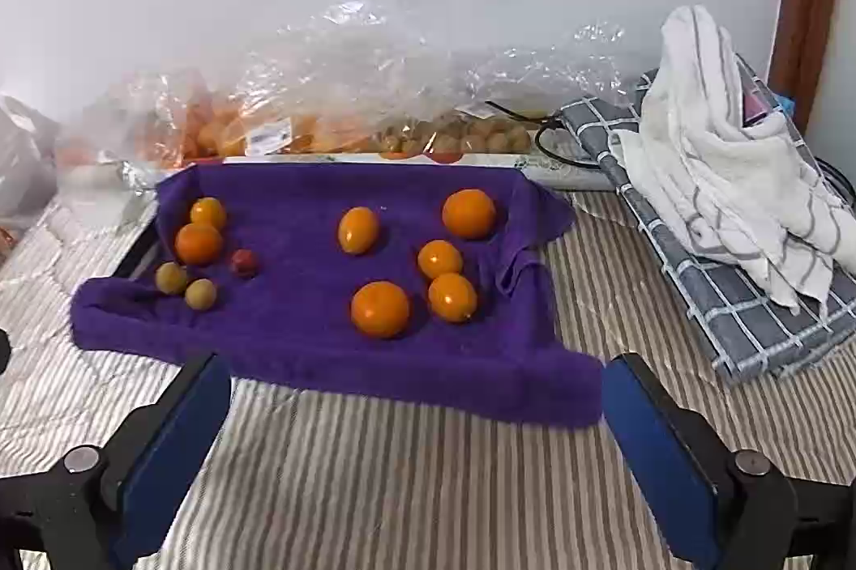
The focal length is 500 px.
nearer the camera, the purple towel seen at (283,325) or the grey checked cloth seen at (751,335):
The grey checked cloth
object width the small orange fruit seen at (382,306):
40mm
measured depth of the white towel seen at (733,189):
315mm
